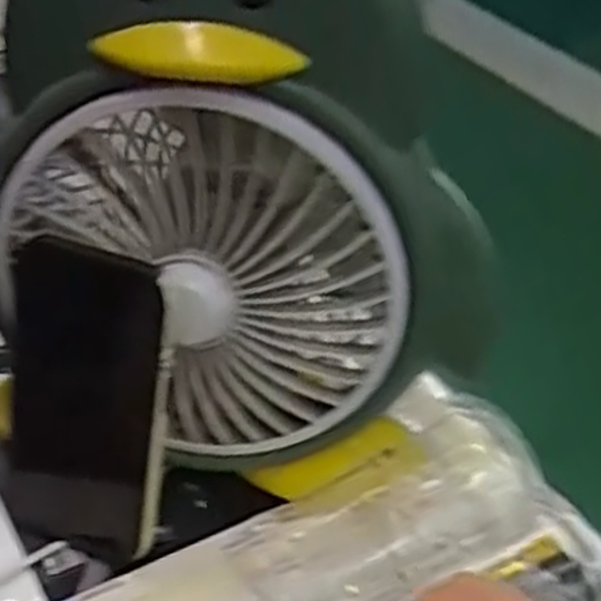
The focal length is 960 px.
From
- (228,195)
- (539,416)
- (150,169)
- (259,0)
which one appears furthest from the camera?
(539,416)

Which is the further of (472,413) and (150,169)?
(150,169)

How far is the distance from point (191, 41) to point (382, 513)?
0.22 m

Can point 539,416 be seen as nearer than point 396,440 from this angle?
No

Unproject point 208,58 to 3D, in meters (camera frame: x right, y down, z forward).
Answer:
(-0.035, -0.091, 0.365)

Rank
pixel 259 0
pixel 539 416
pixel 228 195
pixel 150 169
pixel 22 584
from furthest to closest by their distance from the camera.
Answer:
pixel 539 416 > pixel 150 169 > pixel 22 584 > pixel 228 195 > pixel 259 0

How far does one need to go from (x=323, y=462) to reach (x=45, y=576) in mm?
144

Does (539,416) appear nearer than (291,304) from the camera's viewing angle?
No

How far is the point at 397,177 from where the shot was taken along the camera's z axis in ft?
1.31

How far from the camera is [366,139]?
398mm

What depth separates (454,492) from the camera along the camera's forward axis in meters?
0.45

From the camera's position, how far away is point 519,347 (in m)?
0.77

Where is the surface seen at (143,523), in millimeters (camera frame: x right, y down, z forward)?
(-76, 108, 457)

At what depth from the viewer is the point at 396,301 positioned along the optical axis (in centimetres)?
41.9

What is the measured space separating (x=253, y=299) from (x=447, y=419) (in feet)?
0.40

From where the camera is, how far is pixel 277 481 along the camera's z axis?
47.8cm

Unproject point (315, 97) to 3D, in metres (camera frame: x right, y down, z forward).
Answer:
(0.005, -0.079, 0.384)

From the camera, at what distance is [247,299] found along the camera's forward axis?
413mm

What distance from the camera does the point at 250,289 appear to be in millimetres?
412

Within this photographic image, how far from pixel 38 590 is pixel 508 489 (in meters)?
0.23

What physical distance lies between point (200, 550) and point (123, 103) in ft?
0.71

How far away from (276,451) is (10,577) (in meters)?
0.14

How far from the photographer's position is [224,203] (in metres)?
0.40
